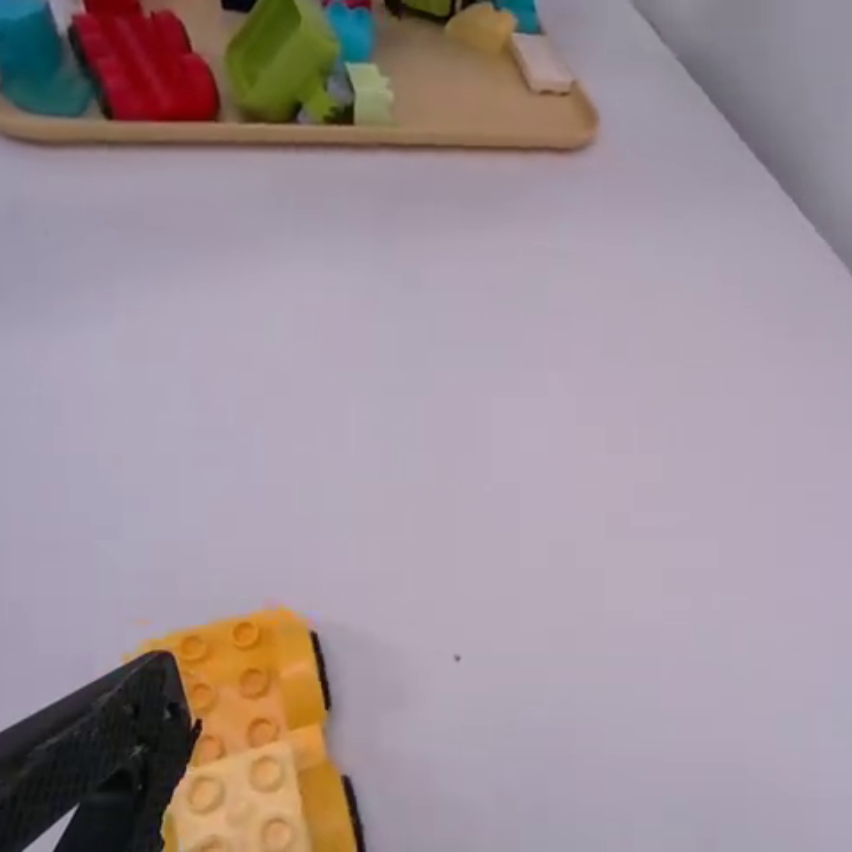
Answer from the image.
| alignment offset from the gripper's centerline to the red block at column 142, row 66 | 8 inches left, 4 inches up |
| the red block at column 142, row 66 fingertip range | 17 inches |
